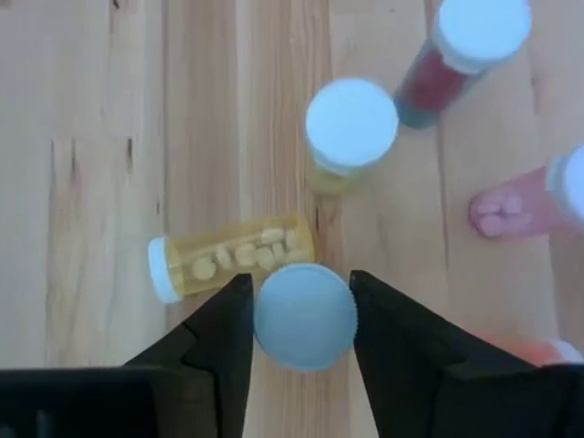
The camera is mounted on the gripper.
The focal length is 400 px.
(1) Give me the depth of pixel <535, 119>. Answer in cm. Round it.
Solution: 18
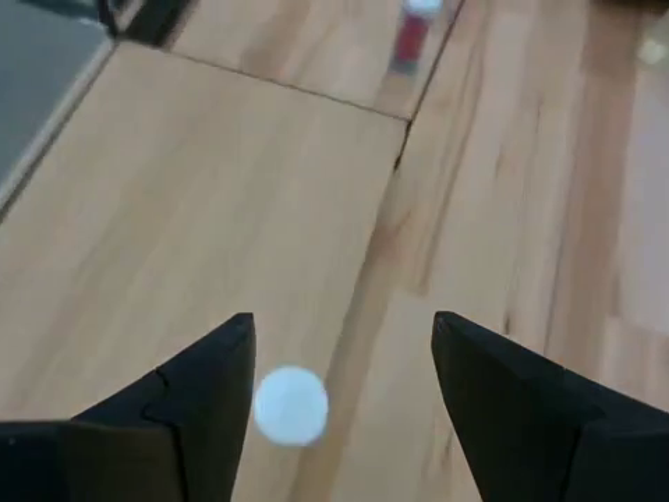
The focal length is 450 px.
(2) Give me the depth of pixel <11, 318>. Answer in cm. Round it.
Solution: 22
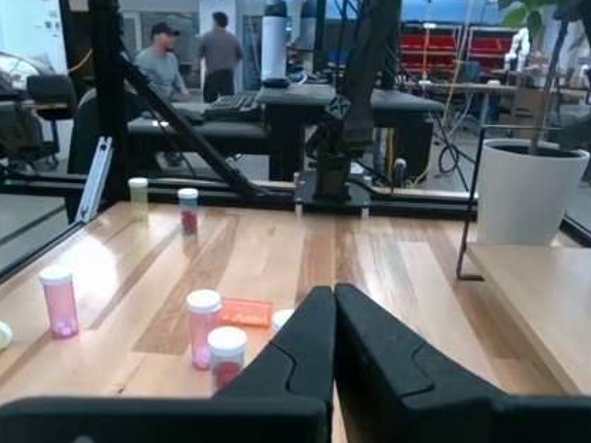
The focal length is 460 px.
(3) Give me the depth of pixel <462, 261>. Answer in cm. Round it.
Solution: 60
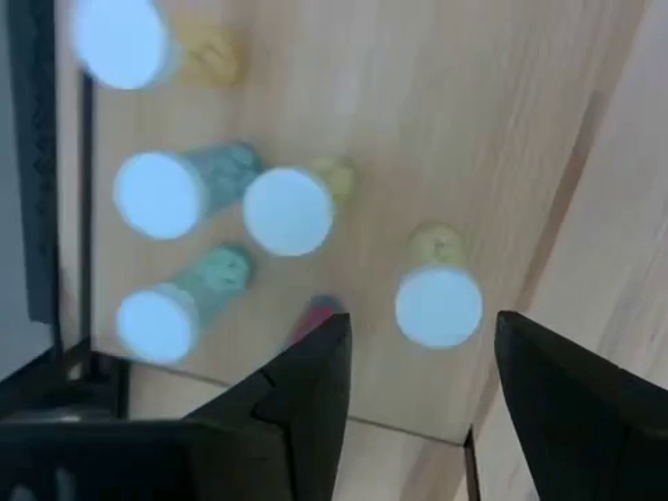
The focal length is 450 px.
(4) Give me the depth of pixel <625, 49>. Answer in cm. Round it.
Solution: 19
